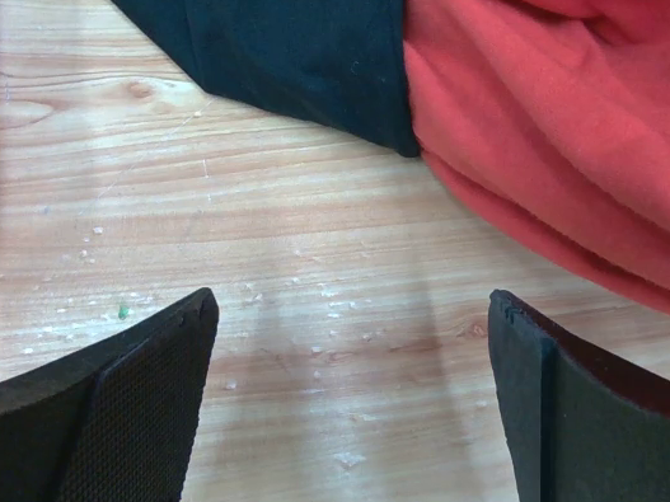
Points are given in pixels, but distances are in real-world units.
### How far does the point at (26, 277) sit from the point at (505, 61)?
6.5 inches

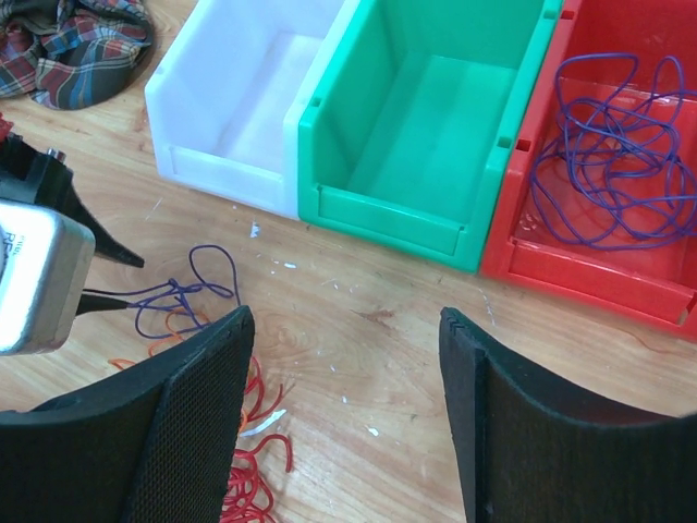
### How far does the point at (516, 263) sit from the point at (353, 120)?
5.7 inches

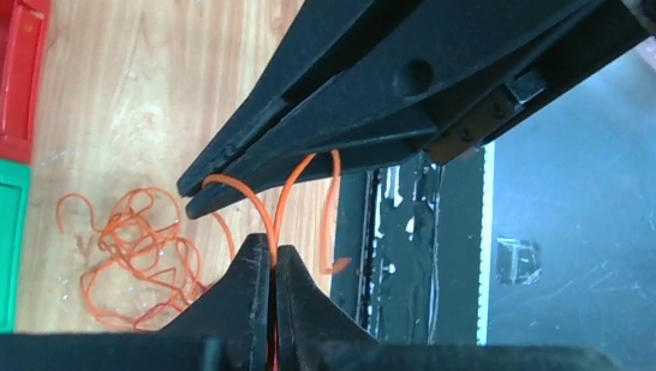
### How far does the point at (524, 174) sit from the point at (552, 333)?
6.4 inches

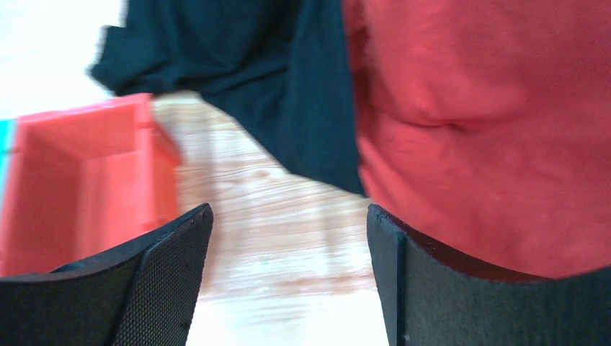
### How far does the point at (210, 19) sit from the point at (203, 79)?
2.4 inches

